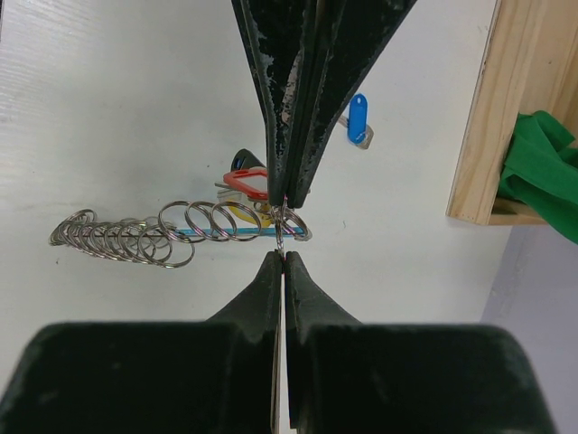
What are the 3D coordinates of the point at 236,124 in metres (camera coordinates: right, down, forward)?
(-0.044, -0.078, 0.292)

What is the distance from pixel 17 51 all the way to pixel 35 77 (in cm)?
1.5

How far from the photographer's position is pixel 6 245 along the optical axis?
0.230 m

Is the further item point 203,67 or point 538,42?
point 538,42

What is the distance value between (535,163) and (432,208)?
124 mm

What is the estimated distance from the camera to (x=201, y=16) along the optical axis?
257 mm

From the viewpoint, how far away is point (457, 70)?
1.393 feet

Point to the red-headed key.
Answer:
[247, 182]

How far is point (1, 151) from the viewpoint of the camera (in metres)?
0.216

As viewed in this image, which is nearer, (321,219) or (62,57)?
(62,57)

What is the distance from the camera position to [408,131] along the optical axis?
0.406 metres

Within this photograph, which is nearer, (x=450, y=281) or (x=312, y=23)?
(x=312, y=23)

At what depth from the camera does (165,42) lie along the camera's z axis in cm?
24.9

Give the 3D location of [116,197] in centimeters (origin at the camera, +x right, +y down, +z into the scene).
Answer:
(-12.6, -1.5, 25.8)

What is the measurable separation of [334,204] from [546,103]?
43.3 centimetres

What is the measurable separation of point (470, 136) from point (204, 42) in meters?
0.357

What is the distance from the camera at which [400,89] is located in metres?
0.382

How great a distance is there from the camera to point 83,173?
243 millimetres
